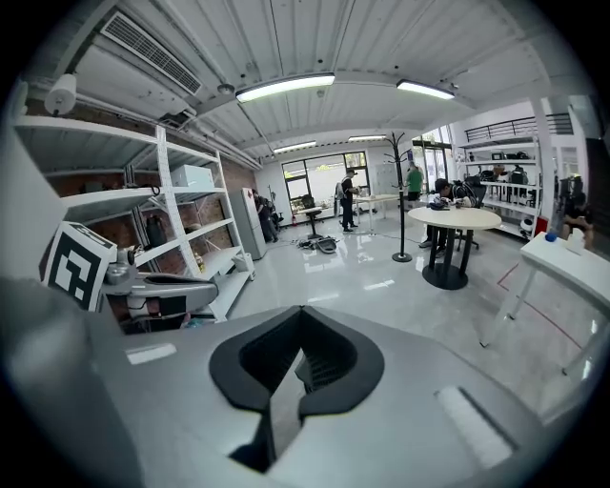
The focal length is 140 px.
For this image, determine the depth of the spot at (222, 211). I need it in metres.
2.62 meters

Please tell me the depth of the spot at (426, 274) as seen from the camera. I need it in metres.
1.35 meters

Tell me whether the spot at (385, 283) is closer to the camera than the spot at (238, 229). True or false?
True

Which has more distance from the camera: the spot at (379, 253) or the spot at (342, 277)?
The spot at (379, 253)

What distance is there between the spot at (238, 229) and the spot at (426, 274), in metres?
3.05 meters

